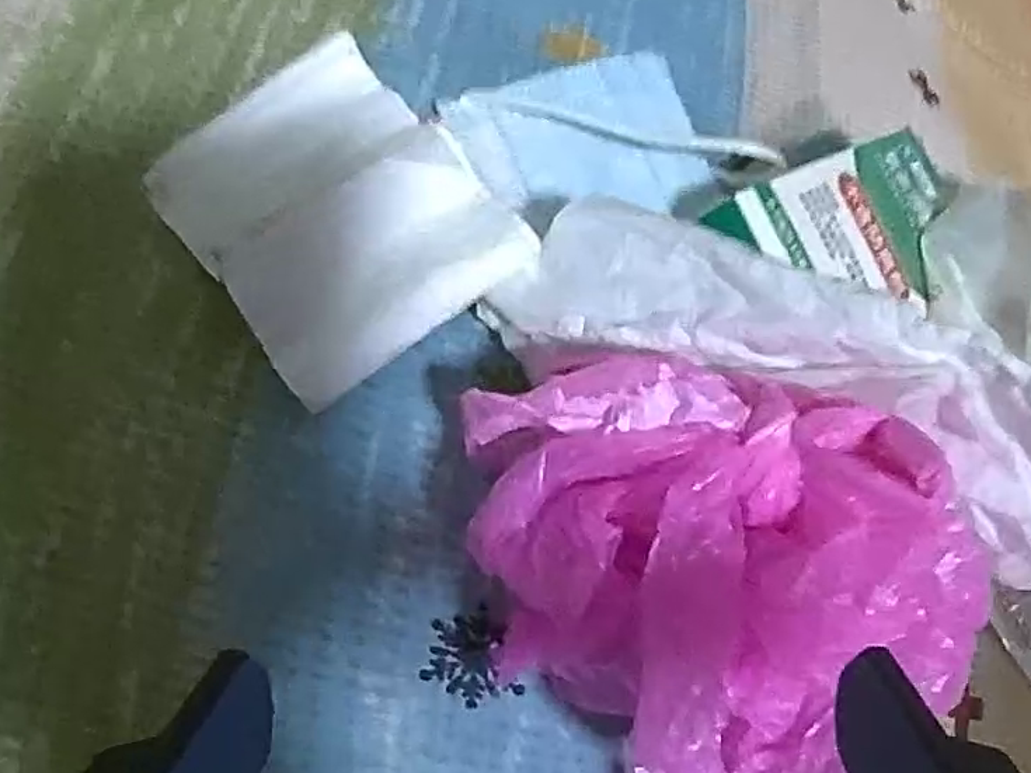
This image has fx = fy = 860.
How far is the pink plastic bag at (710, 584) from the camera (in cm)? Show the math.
True size ≈ 8.8 cm
Endpoints: (505, 637), (962, 520)
Size in the image = sqrt((962 - 505)^2 + (637 - 520)^2) = 472 px
Distance = focal length * true size / size in the image = 860 * 8.8 / 472 = 16.0 cm
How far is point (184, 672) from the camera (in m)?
0.156
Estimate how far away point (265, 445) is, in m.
0.175
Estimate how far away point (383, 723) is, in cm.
16.8
